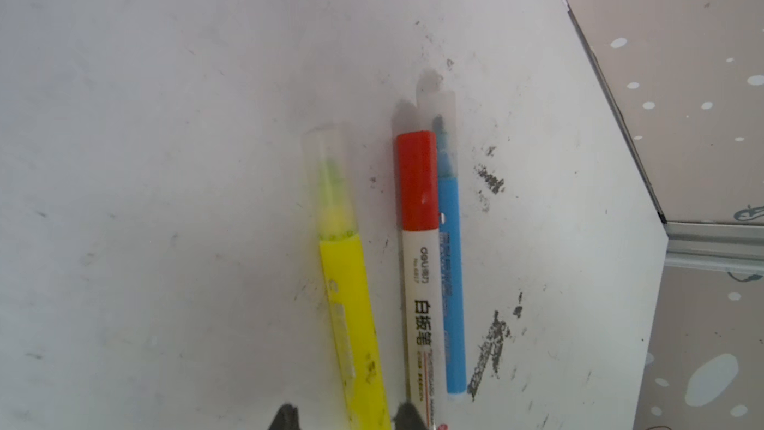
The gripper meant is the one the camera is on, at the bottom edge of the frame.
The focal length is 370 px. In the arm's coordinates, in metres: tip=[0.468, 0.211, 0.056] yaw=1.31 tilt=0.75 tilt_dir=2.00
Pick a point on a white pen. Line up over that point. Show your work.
White pen: pixel (420, 309)
Where the gripper would land: (274, 365)
Gap right in the picture ≈ 0.058 m
Gap up in the picture ≈ 0.012 m
Picture right, in the arm's axes = (cos(yaw), sin(yaw)) = (cos(1.31), sin(1.31)) = (0.258, 0.966)
Picture up, in the arm's axes = (-sin(yaw), cos(yaw)) = (-0.966, 0.258)
Move = gap right * picture right + gap up * picture up = 0.058 * (0.258, 0.966) + 0.012 * (-0.966, 0.258) = (0.003, 0.059) m
Target = tip + move = (0.468, 0.211) + (0.003, 0.059) = (0.471, 0.270) m
Length of the move = sqrt(0.003^2 + 0.059^2) = 0.059 m
Lined up before the move (within 0.02 m)? 0.059 >= 0.02, so no
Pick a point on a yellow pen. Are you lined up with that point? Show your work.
Yellow pen: pixel (346, 322)
Where the gripper would land: (274, 365)
Gap right in the picture ≈ 0.024 m
Gap up in the picture ≈ 0.013 m
Picture right, in the arm's axes = (cos(yaw), sin(yaw)) = (cos(1.31), sin(1.31)) = (0.258, 0.966)
Picture up, in the arm's axes = (-sin(yaw), cos(yaw)) = (-0.966, 0.258)
Move = gap right * picture right + gap up * picture up = 0.024 * (0.258, 0.966) + 0.013 * (-0.966, 0.258) = (-0.006, 0.027) m
Target = tip + move = (0.468, 0.211) + (-0.006, 0.027) = (0.462, 0.238) m
Length of the move = sqrt((-0.006)^2 + 0.027^2) = 0.028 m
Lined up (within 0.02 m)? 0.028 >= 0.02, so no
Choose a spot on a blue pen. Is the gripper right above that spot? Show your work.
Blue pen: pixel (452, 287)
Where the gripper would land: (274, 365)
Gap right in the picture ≈ 0.078 m
Gap up in the picture ≈ 0.019 m
Picture right, in the arm's axes = (cos(yaw), sin(yaw)) = (cos(1.31), sin(1.31)) = (0.258, 0.966)
Picture up, in the arm's axes = (-sin(yaw), cos(yaw)) = (-0.966, 0.258)
Move = gap right * picture right + gap up * picture up = 0.078 * (0.258, 0.966) + 0.019 * (-0.966, 0.258) = (0.002, 0.080) m
Target = tip + move = (0.468, 0.211) + (0.002, 0.080) = (0.470, 0.291) m
Length of the move = sqrt(0.002^2 + 0.080^2) = 0.080 m
Lined up (within 0.02 m)? 0.080 >= 0.02, so no
